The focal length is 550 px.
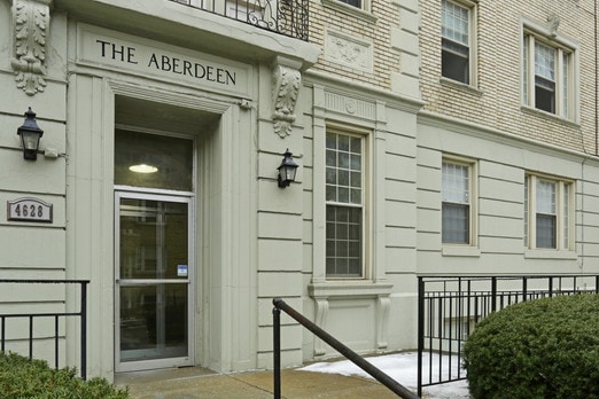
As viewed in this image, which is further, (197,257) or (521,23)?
(521,23)

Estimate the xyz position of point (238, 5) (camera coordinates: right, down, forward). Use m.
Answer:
(-0.83, -2.62, 7.33)

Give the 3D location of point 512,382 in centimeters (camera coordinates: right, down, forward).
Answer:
(179, 153, 467)

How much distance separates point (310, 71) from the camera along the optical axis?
7.71 metres

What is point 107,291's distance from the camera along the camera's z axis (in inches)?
236

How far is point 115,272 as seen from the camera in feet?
22.0

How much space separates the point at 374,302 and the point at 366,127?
2.67 metres

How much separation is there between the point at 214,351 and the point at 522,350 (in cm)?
378

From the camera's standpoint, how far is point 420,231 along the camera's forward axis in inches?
375

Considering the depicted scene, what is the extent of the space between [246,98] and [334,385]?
12.1ft

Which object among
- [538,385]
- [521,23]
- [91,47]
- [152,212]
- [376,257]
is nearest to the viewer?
[538,385]

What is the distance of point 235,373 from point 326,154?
11.1ft

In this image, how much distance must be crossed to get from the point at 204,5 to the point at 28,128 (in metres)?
2.81

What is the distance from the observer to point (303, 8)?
756 cm

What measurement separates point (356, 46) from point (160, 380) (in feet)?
18.0

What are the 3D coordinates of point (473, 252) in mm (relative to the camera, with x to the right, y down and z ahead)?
(3247, 994, 10313)

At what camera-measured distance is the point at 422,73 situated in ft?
31.7

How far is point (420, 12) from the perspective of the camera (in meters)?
9.66

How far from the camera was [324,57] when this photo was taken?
7.98 metres

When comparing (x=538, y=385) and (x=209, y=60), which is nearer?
(x=538, y=385)

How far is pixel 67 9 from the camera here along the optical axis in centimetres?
581

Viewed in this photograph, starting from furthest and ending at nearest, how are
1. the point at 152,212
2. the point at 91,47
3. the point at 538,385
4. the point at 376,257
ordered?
the point at 376,257, the point at 152,212, the point at 91,47, the point at 538,385

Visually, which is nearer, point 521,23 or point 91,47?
point 91,47
